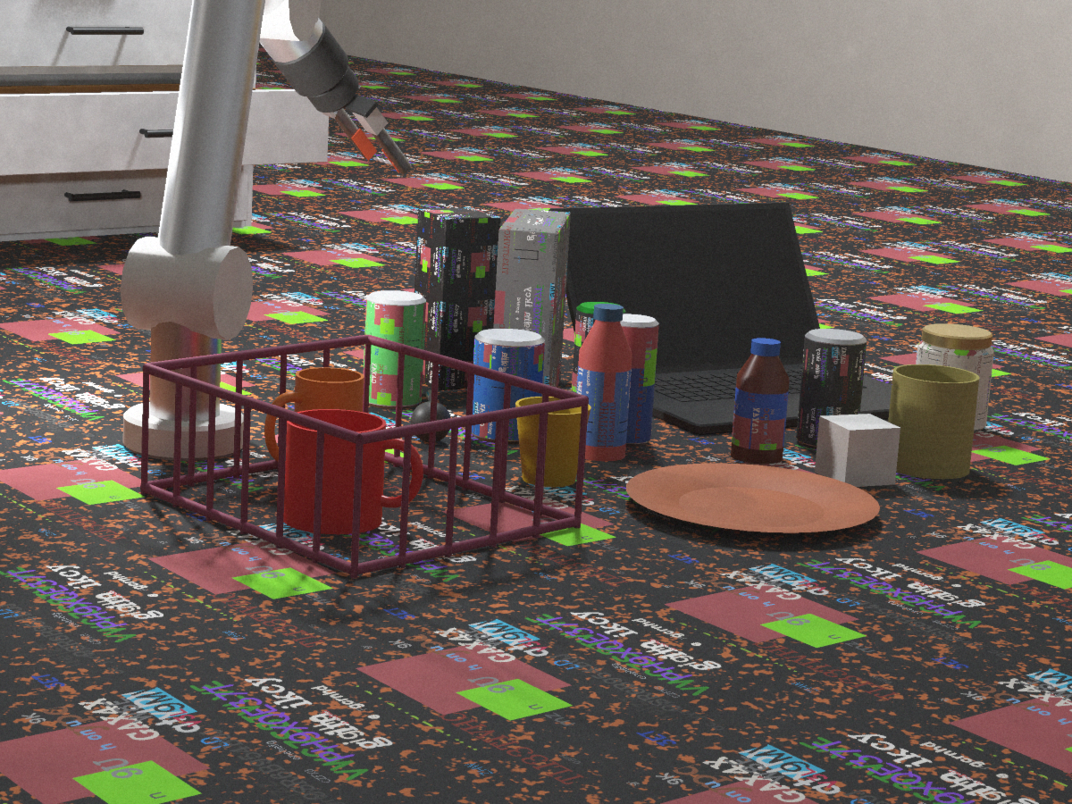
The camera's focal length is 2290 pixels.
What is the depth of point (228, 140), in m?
2.261
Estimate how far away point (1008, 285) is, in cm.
356.1
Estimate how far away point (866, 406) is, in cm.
262.2
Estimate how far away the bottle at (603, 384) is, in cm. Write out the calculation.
Physical size ~ 16.2 cm
Edges: (598, 460), (609, 303)
Apparent size = sqrt((609 - 598)**2 + (460 - 303)**2) = 157 px
Depth = focal length * physical size / apparent size = 2290 * 16.2 / 157 = 236.3 cm
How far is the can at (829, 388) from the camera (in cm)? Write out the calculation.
Physical size ~ 6.5 cm
Edges: (800, 386), (861, 392)
Apparent size = sqrt((861 - 800)**2 + (392 - 386)**2) = 61 px
Depth = focal length * physical size / apparent size = 2290 * 6.5 / 61 = 244.0 cm
